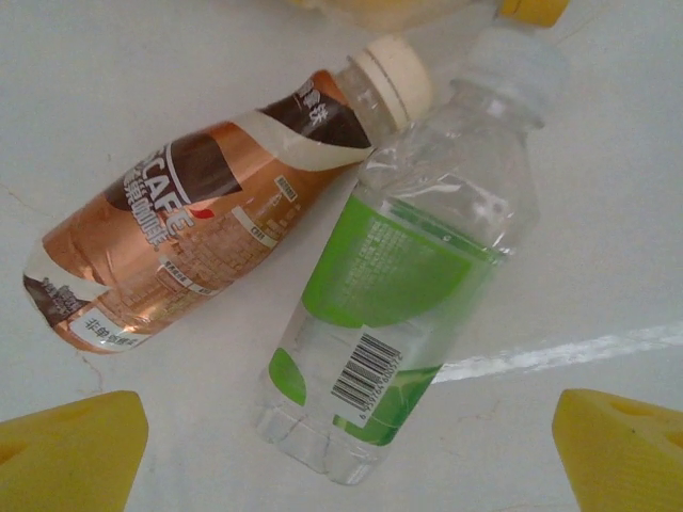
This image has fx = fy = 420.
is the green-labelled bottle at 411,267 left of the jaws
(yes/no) no
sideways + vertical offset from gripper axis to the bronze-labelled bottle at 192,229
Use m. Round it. left 0.05, up 0.02
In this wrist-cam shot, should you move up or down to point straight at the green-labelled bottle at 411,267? up
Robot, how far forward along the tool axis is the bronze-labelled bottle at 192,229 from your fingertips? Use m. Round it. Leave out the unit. 0.06
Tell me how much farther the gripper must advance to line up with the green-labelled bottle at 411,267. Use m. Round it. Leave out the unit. 0.04
